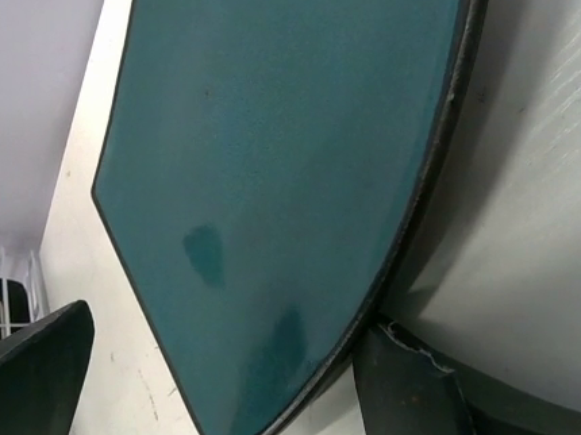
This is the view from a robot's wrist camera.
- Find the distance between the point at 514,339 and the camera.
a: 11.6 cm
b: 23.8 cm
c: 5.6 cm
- a
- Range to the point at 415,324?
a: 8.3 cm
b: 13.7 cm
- b
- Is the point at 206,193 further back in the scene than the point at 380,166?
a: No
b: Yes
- b
